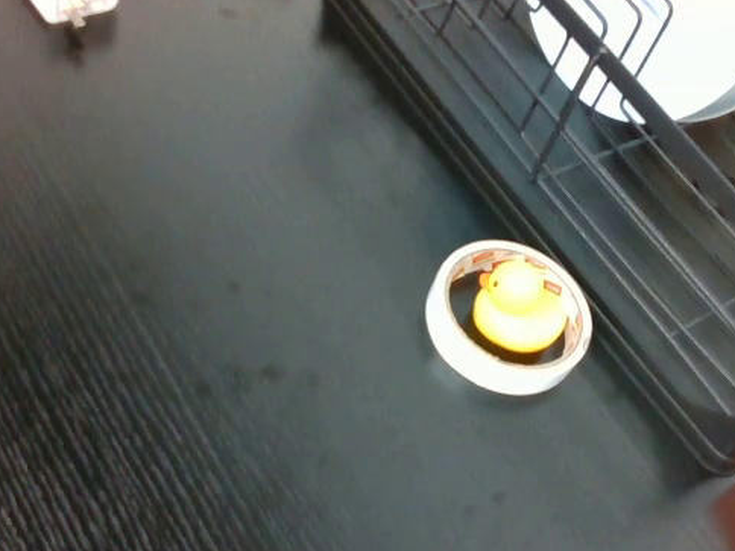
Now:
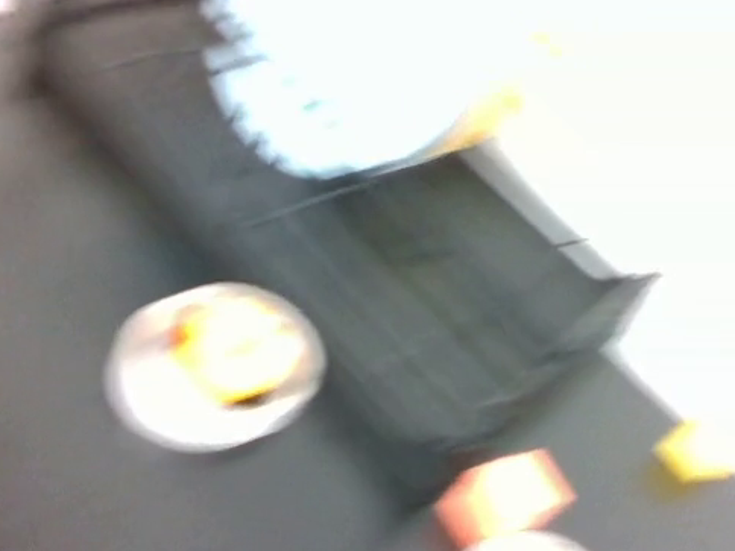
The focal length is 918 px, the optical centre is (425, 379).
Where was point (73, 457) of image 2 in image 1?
[379, 392]
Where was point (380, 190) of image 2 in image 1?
[704, 135]
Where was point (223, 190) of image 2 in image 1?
[542, 133]
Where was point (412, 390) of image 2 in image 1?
[710, 359]
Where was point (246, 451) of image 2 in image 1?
[534, 403]
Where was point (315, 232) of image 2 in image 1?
[628, 181]
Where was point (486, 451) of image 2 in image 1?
out of view
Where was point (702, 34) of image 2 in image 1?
out of view
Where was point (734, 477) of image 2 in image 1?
out of view
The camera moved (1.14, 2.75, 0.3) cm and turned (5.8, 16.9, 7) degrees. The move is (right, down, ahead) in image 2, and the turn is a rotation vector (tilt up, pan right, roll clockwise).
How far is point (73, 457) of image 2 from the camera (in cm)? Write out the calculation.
Same point in image 1: (379, 392)
Lens distortion: small
Corrected for the turn = (379, 392) rotated by (-5.8, -16.9, -7) degrees = (102, 513)
Parallax in y = 513 - 457 = 56 px
Pixels from centre = 513 - 379 = 134 px
Depth = (focal length * move down - pixels from centre * move ahead) / parallax = (918 * 2.75 - 134 * 0.3) / 56 = (2524.5 - 40.2) / 56 = 2484.3 / 56 = 44.4 cm
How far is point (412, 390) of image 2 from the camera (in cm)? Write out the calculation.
Same point in image 1: (710, 359)
Lens distortion: small
Corrected for the turn = (710, 359) rotated by (-5.8, -16.9, -7) degrees = (432, 434)
Parallax in y = 434 - 390 = 44 px
Pixels from centre = 434 - 379 = 55 px
Depth = (focal length * move down - pixels from centre * move ahead) / parallax = (918 * 2.75 - 55 * 0.3) / 44 = (2524.5 - 16.5) / 44 = 2508 / 44 = 57.0 cm
